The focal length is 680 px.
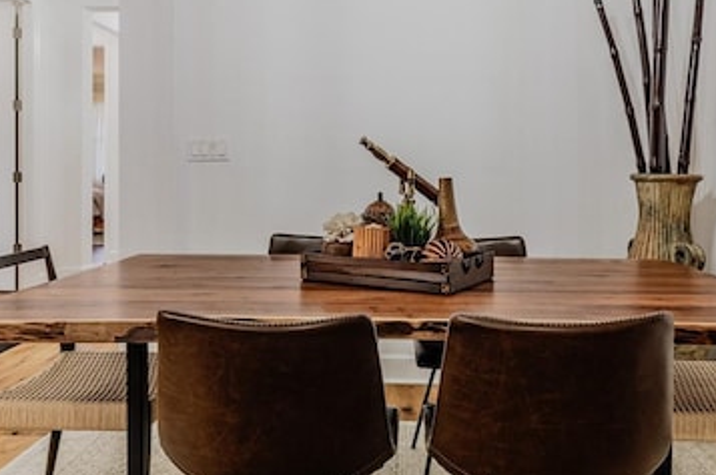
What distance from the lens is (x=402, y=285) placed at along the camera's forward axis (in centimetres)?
158

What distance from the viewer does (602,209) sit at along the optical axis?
3.07 m

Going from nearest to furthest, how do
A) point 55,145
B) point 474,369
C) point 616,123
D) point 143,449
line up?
point 474,369
point 143,449
point 616,123
point 55,145

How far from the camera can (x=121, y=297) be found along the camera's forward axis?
60.9 inches

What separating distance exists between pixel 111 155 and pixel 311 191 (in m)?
4.79

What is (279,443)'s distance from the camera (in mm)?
1226

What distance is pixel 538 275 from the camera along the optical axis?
1802mm

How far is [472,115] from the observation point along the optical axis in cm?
308

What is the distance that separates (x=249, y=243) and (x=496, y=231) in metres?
1.16

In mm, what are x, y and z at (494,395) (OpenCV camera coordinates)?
(234, 267, 1174)

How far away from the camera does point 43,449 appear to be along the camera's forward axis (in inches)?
100

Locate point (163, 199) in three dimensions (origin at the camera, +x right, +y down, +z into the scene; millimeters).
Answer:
(-899, -185, 3173)

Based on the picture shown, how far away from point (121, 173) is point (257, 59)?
82cm

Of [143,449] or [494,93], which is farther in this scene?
[494,93]

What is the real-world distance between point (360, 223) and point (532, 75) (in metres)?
1.68

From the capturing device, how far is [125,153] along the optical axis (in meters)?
3.16

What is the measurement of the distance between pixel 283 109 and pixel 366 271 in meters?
1.71

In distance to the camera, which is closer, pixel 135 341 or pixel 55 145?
pixel 135 341

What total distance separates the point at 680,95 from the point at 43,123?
15.2 ft

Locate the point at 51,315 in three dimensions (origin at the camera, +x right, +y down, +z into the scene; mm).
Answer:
(-598, 148, 1367)

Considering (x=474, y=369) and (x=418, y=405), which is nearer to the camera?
(x=474, y=369)

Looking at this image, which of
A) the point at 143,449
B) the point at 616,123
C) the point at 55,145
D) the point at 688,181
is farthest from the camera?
the point at 55,145

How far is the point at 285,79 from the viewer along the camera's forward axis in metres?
3.14
